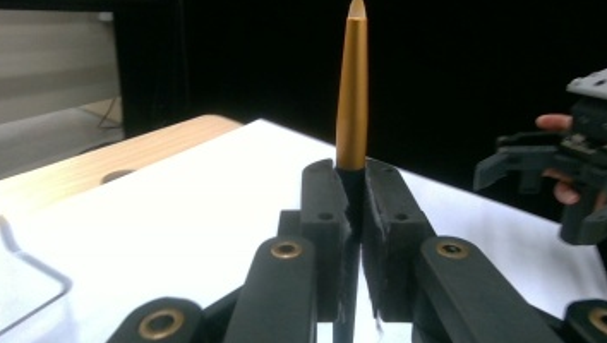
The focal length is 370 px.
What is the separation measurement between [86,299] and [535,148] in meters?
0.393

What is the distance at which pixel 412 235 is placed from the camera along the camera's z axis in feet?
0.242

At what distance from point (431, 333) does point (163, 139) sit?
20.84 inches

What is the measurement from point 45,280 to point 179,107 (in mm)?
1390

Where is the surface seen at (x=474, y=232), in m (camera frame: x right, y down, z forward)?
(0.197, 0.070, 0.423)

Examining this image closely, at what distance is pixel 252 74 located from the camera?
4.644 feet

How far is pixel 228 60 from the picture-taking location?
1.456 m

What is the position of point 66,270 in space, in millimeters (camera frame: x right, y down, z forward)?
(-176, 73, 279)

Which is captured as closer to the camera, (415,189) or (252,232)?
(252,232)

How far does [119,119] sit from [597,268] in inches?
79.76

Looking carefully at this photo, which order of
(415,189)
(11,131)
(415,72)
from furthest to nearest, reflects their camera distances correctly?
(11,131)
(415,72)
(415,189)

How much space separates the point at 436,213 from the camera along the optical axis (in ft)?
1.456

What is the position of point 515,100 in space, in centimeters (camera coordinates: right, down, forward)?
(58.3, -19.6, 100.1)

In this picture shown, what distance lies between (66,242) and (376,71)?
1025 mm

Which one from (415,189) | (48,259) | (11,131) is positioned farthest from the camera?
(11,131)

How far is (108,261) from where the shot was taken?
0.294 m

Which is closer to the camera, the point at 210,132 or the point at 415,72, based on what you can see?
the point at 210,132

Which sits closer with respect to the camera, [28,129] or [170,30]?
[170,30]

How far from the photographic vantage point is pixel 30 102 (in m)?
1.396

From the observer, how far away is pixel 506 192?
1.038 metres

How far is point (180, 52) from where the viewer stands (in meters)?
1.365

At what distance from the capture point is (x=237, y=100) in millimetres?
1496

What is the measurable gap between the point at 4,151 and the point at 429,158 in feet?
5.655
